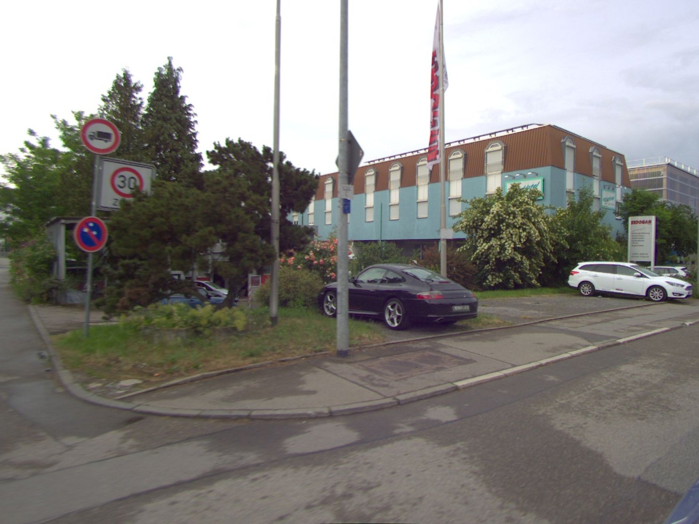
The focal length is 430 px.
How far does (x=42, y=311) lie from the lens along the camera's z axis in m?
11.8

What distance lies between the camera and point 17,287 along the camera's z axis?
1493 cm

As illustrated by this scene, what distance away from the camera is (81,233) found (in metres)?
7.72

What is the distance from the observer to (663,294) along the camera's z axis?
16.1 metres

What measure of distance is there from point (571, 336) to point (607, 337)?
0.65 m

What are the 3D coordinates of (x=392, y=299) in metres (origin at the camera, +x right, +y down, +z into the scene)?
(0.87, 0.74, 8.78)

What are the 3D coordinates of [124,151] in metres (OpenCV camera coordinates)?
(-11.90, -5.63, 23.47)

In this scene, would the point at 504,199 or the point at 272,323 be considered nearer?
the point at 272,323

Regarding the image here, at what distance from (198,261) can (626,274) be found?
55.7 ft

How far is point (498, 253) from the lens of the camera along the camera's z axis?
20223mm

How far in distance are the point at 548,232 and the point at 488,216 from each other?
2.98 metres

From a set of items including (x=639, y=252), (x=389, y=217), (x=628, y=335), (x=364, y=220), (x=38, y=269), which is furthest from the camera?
(x=364, y=220)

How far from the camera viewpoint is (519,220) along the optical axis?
19.4m

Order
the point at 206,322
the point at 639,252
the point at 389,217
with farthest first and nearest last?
the point at 389,217
the point at 639,252
the point at 206,322

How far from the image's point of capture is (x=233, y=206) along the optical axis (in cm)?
673

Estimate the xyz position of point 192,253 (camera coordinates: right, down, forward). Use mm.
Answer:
(-2547, -126, 7159)

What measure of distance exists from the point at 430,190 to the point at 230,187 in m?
33.2

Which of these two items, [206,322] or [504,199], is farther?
[504,199]

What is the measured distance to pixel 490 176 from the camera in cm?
3357

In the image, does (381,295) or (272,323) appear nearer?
(272,323)

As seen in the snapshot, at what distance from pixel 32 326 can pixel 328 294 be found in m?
6.40

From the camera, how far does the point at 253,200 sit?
737 cm

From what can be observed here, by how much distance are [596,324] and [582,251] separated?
13725mm
